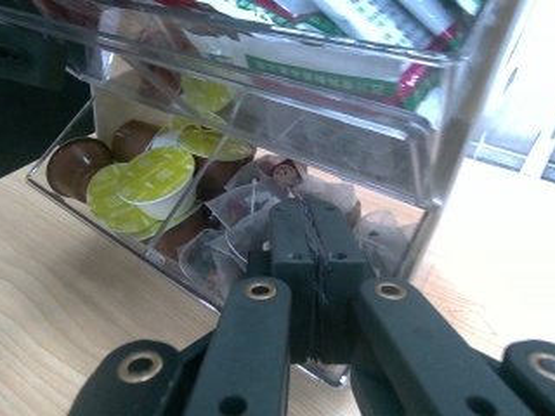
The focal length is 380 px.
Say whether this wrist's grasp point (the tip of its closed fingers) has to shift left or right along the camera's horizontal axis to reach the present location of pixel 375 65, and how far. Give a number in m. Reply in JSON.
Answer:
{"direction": "right", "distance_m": 0.024}

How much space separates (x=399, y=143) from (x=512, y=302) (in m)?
0.209

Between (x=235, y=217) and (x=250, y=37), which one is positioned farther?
(x=235, y=217)

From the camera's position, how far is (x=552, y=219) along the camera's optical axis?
34.9 cm

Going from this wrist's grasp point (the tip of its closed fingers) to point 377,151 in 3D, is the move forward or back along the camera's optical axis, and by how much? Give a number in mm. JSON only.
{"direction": "forward", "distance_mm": 41}

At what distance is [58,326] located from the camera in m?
0.264

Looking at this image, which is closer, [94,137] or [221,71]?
[221,71]

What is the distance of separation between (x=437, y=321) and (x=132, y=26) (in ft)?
0.604

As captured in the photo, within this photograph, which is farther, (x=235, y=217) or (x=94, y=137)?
(x=94, y=137)

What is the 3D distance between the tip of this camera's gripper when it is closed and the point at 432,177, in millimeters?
77

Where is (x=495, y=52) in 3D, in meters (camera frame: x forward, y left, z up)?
(0.139, -0.080, 0.057)

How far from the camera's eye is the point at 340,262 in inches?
3.19

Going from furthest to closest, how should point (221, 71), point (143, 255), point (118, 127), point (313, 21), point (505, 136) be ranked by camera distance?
point (505, 136), point (118, 127), point (143, 255), point (221, 71), point (313, 21)

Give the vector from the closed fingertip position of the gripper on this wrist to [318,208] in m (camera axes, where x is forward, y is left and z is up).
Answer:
(0.006, -0.006, 0.006)

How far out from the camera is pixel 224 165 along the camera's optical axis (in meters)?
0.254

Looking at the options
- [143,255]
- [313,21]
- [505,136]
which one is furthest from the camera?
[505,136]

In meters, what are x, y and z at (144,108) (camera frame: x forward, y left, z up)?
(0.306, 0.109, 0.082)

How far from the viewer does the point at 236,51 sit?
0.479 ft

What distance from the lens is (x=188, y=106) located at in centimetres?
23.4

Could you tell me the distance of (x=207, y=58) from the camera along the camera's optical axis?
0.160 meters

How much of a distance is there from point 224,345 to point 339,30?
116mm

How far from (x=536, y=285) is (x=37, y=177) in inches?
15.19

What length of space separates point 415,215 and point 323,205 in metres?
0.251

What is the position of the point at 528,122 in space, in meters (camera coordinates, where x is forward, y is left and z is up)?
(1.752, -1.156, 0.397)

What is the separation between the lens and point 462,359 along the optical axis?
5.4 cm

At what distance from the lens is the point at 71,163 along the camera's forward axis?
0.273 metres

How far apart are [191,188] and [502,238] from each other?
0.271m
